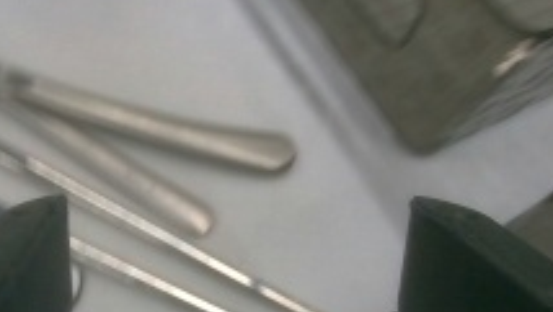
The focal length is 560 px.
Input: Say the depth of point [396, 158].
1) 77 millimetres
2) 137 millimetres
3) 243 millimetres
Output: 3) 243 millimetres
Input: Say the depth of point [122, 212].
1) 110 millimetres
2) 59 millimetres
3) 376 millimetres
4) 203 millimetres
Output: 4) 203 millimetres
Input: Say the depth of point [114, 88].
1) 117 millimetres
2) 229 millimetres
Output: 2) 229 millimetres
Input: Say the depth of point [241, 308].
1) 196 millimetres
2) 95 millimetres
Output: 1) 196 millimetres
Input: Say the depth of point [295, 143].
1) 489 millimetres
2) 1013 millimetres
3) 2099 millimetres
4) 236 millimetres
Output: 4) 236 millimetres
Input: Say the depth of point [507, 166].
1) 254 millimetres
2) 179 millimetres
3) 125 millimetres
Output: 1) 254 millimetres
